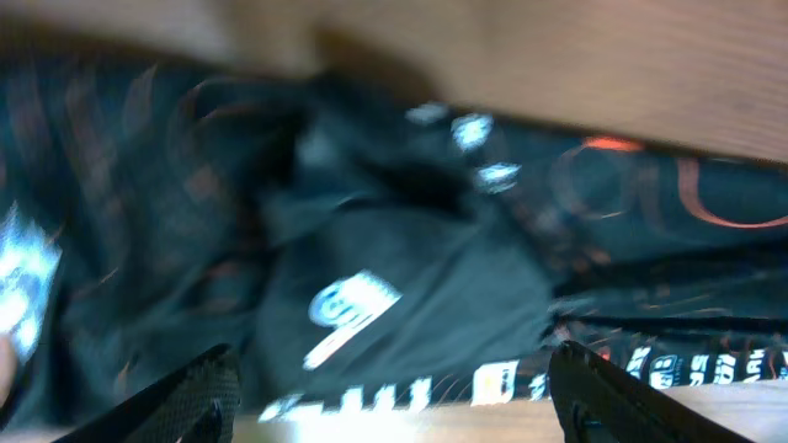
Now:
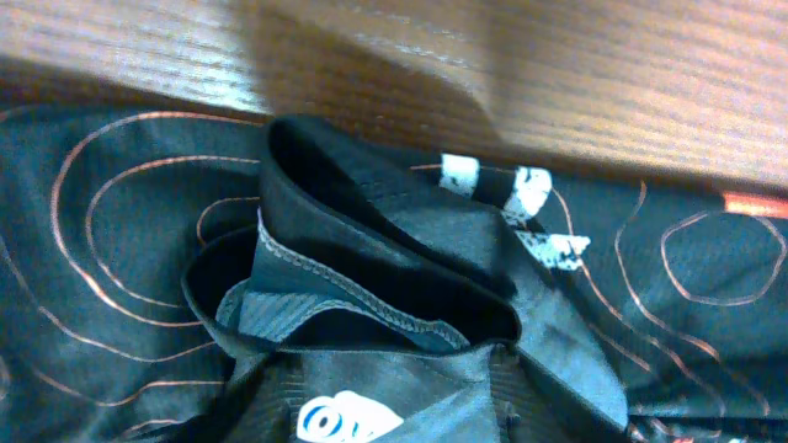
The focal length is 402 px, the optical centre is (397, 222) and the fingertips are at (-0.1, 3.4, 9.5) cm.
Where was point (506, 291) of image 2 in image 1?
[468, 186]
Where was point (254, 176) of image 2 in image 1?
[294, 115]
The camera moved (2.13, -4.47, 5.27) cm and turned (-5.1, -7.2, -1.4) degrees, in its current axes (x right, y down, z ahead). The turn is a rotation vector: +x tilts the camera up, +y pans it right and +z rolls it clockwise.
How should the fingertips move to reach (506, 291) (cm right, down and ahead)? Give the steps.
Match in image 1: (468, 186)
Lens distortion: small
Corrected for the turn = (468, 186) rotated by (5.1, 7.2, 1.4) degrees = (524, 150)
Parallax in y = 150 - 291 = -141 px
Pixels from centre = 150 - 222 = -72 px
Depth = (focal length × move down - pixels from centre × move ahead) / parallax = (402 × (-4.47) - (-72) × 5.27) / (-141) = (-1796.94 - (-379.44)) / (-141) = -1417.5 / (-141) = 10.1 cm
Right of the camera = (x - centre x) × depth / focal length = (506 - 397) × 10.1 / 402 = 2.7 cm
Down from the camera = (y - centre y) × depth / focal length = (291 - 222) × 10.1 / 402 = 1.7 cm
Offset = (right, down, depth) - fingertips = (2.7, 1.7, 10.1) - (-0.1, 3.4, 9.5) = (2.8, -1.7, 0.6) cm
Would the fingertips close on that exact spot? maybe
